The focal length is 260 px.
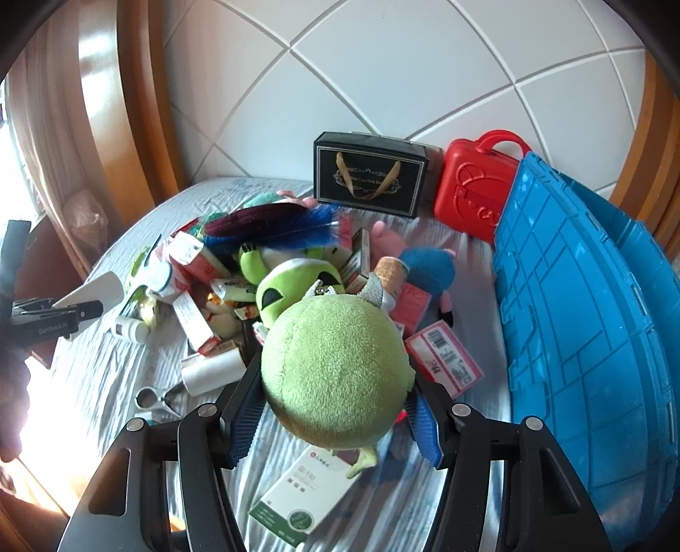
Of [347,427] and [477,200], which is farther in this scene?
[477,200]

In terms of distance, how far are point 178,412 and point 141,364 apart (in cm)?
12.7

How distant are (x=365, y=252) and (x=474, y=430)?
396mm

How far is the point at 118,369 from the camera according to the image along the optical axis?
35.6 centimetres

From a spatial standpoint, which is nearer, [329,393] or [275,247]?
[329,393]

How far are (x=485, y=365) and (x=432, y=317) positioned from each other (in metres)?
0.131

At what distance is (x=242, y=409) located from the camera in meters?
0.078

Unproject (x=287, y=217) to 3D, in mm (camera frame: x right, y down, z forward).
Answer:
(-76, -114, 400)

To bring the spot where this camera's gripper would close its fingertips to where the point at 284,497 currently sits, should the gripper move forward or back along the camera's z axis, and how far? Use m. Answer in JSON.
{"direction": "forward", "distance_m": 0.120}

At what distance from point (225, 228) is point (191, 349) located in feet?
0.730

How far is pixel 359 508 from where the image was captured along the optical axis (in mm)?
255

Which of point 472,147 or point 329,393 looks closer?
point 329,393

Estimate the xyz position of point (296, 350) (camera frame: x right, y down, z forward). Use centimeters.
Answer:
(-1.4, 2.2, 9.1)

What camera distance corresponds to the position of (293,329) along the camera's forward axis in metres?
0.095

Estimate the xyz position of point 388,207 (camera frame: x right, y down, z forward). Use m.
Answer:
(0.132, -0.205, 0.630)

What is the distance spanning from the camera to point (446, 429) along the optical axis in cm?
6.9

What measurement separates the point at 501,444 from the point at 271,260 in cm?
38.9

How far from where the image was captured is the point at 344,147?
1.828 ft

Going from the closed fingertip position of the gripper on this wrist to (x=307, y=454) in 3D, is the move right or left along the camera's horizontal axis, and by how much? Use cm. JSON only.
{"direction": "left", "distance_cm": 3.8}

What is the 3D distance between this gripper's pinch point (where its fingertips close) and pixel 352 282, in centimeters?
27.9

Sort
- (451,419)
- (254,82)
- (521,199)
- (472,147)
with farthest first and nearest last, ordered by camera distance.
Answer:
(254,82)
(472,147)
(521,199)
(451,419)

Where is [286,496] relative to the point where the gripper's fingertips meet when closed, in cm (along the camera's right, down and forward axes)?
(-6.4, 22.4, 12.0)

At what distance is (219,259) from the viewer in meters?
0.410

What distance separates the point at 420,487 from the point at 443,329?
0.244 meters

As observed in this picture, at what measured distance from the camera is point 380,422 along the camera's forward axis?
0.086m

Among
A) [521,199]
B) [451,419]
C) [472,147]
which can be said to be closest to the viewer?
[451,419]

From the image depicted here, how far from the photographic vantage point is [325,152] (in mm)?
570
